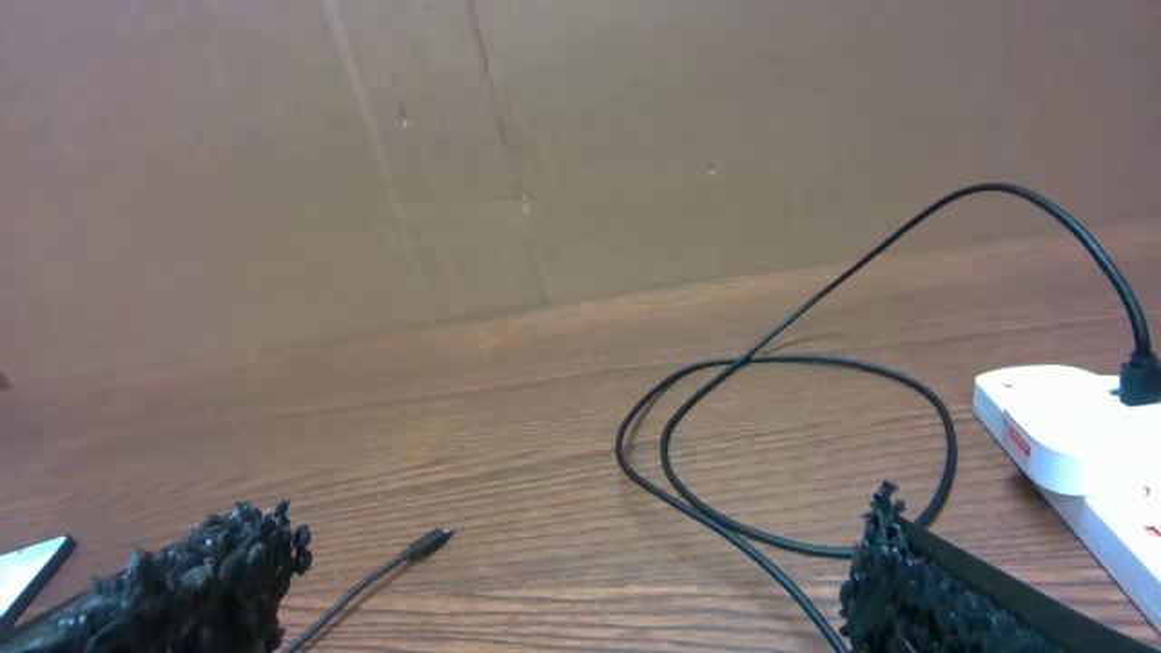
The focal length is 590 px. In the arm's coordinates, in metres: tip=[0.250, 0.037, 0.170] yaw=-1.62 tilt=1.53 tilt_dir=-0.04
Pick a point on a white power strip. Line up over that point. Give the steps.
White power strip: at (1082, 441)
Spot straight below the gripper: below the picture
Error right in the picture ≈ 0.197 m
Error up in the picture ≈ 0.137 m
Picture right, in the arm's axes = (cos(yaw), sin(yaw)) = (cos(-1.62), sin(-1.62)) = (-0.049, -0.999)
Picture up, in the arm's axes = (-sin(yaw), cos(yaw)) = (0.999, -0.049)
Move = error right × picture right + error up × picture up = 0.197 × (-0.049, -0.999) + 0.137 × (0.999, -0.049) = (0.127, -0.204) m
Target = tip + move = (0.250, 0.037) + (0.127, -0.204) = (0.377, -0.167) m
Length of the move = √(0.127² + (-0.204)²) = 0.240 m
Already lined up (within 0.02 m)? 0.240 ≥ 0.02, so no
